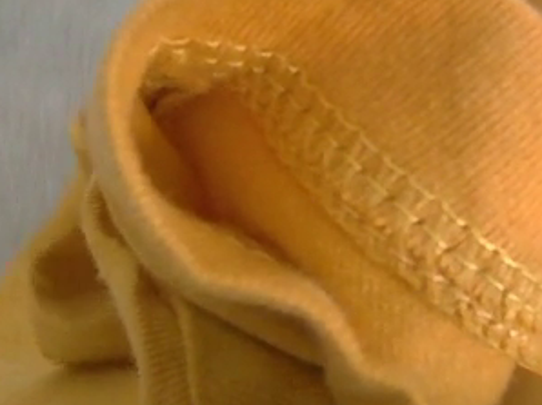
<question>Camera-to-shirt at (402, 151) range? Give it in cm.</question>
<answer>6.3</answer>
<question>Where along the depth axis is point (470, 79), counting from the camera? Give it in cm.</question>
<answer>6.1</answer>
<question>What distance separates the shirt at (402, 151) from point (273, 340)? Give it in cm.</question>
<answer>2.0</answer>
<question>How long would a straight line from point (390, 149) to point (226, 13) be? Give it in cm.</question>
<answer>1.9</answer>
